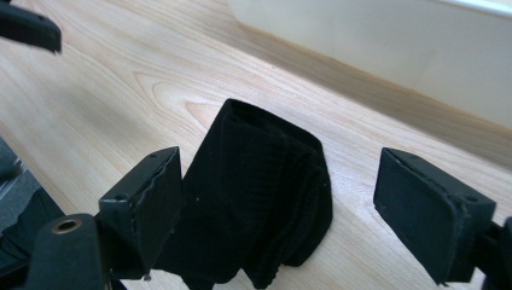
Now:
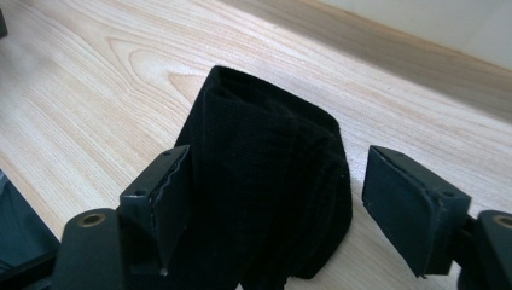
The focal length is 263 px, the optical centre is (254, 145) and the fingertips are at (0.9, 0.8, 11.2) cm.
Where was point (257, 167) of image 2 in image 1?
[258, 173]
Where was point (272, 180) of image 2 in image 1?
[269, 184]
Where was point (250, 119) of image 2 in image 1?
[254, 138]
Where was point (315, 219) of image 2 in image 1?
[303, 216]
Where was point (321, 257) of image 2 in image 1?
[307, 249]
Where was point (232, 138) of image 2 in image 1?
[240, 152]
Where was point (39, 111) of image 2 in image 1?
[72, 131]
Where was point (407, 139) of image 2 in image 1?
[376, 157]
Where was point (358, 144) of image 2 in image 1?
[337, 160]
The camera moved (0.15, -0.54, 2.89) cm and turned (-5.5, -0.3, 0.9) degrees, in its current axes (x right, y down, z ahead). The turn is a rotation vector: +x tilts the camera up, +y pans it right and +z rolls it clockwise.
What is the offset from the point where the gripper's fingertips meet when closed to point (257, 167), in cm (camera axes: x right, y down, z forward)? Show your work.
Same point in image 1: (258, 173)
Lens distortion: small
With the camera's turn undone = (258, 173) rotated by (5.5, 0.3, -0.9) degrees = (260, 148)
Parallax in y = 148 − 167 = -19 px
Pixels from centre = 148 − 145 = 3 px
Depth = (focal length × move down − pixels from centre × move ahead) / parallax = (263 × (-0.54) − 3 × 2.89) / (-19) = (-142.02 − 8.67) / (-19) = -150.69 / (-19) = 7.9 cm
Right of the camera = (x − centre x) × depth / focal length = (257 − 254) × 7.9 / 263 = 0.1 cm
Down from the camera = (y − centre y) × depth / focal length = (167 − 145) × 7.9 / 263 = 0.7 cm
From the fingertips = (right, down, depth) − fingertips = (0.1, 0.7, 7.9) − (0.9, 0.8, 11.2) = (-0.8, -0.1, -3.3) cm
Is that point where the fingertips would close? maybe
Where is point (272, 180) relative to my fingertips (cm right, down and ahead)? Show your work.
Same point in image 1: (269, 184)
Lens distortion: small
With the camera's turn undone = (269, 184) rotated by (5.5, 0.3, -0.9) degrees = (271, 158)
Parallax in y = 158 − 180 = -22 px
Pixels from centre = 158 − 145 = 13 px
Depth = (focal length × move down − pixels from centre × move ahead) / parallax = (263 × (-0.54) − 13 × 2.89) / (-22) = (-142.02 − 37.57) / (-22) = -179.59 / (-22) = 8.2 cm
Right of the camera = (x − centre x) × depth / focal length = (272 − 254) × 8.2 / 263 = 0.6 cm
Down from the camera = (y − centre y) × depth / focal length = (180 − 145) × 8.2 / 263 = 1.1 cm
From the fingertips = (right, down, depth) − fingertips = (0.6, 1.1, 8.2) − (0.9, 0.8, 11.2) = (-0.3, 0.3, -3.0) cm
Is that point where the fingertips would close? maybe
